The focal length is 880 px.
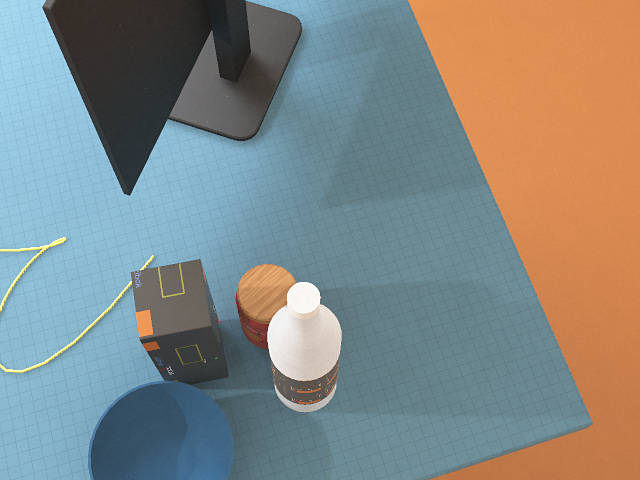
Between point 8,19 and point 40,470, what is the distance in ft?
2.143

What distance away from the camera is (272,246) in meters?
1.137

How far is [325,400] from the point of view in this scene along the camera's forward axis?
3.386 feet

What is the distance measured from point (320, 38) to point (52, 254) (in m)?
0.483

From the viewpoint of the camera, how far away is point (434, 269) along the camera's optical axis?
1.127 meters

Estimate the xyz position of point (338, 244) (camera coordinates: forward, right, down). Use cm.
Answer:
(113.9, 2.4, 0.6)

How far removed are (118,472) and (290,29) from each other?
0.651 meters

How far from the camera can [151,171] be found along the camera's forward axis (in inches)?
46.42

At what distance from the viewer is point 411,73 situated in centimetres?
124.5

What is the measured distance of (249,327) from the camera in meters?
1.018

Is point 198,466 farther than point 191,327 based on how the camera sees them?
Yes

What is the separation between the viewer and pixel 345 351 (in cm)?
108.2

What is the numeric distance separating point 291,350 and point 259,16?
0.596 metres

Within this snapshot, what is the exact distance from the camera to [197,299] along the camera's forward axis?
0.892m

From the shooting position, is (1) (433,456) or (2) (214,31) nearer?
(1) (433,456)

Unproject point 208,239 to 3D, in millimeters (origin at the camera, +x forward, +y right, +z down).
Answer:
(1140, -145, -1)

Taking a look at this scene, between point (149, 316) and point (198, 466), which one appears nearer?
point (149, 316)
